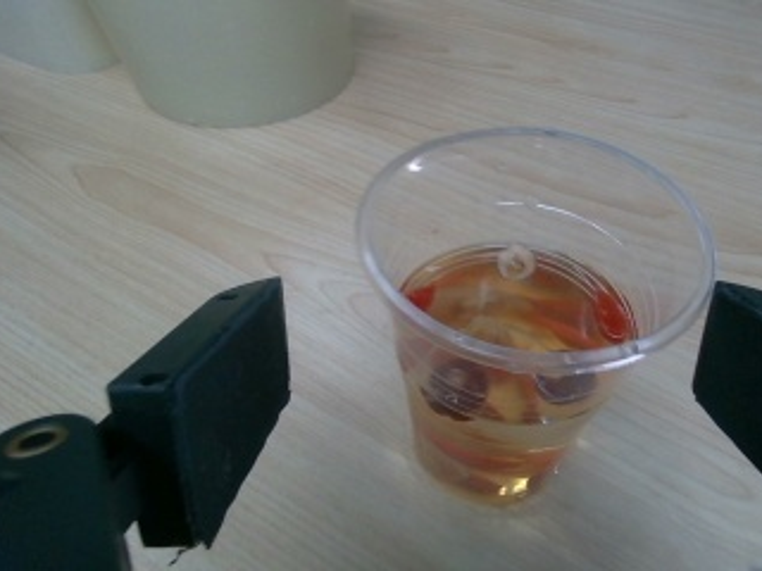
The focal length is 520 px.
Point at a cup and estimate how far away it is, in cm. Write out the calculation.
Pixel: (234, 63)
Endpoints: (125, 63), (353, 63)
Span in pixels = 353 - 125 = 228 px
Physical span ≈ 12.7 cm
Depth = focal length × physical span / span in pixels = 520 × 12.7 / 228 = 29.0 cm
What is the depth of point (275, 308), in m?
0.090
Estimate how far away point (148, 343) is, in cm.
19.2
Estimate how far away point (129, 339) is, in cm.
19.4
